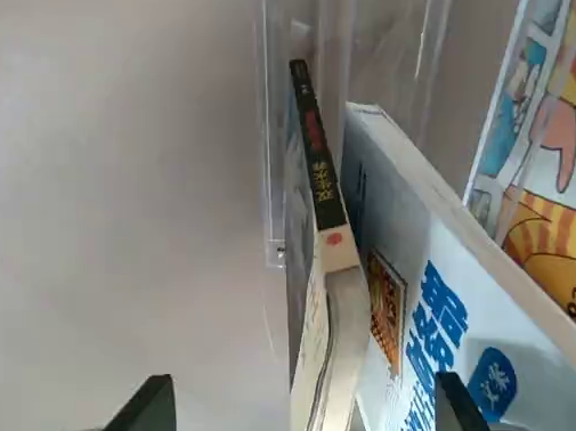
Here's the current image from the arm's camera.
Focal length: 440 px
### how far forward must the claw go to be level with the long three-layer storage rack near (277, 118)
Measure in millimeters. A rough figure will do. Number only.
193

### The long three-layer storage rack near (277, 118): lateral and vertical shift needed to align the TCP? Measure in millimeters. A rough figure will do.
left 34, up 111

